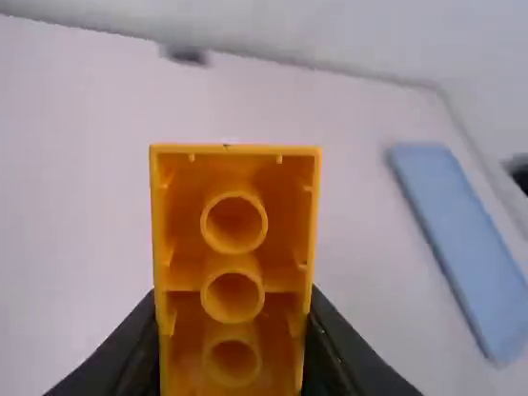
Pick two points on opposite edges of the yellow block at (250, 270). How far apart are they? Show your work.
Actual span ≈ 3.1 cm
Endpoints: (153, 270), (313, 270)
Span in the image = 313 - 153 = 160 px
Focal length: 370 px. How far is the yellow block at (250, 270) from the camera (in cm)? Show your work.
Distance from the camera = focal length * actual span / span in the image = 370 * 3.1 / 160 = 7.2 cm
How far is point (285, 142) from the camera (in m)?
0.509
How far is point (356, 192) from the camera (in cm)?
55.3
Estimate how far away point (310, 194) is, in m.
0.070
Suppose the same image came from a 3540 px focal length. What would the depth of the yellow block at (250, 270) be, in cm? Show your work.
Distance from the camera = focal length * actual span / span in the image = 3540 * 3.1 / 160 = 68.6 cm
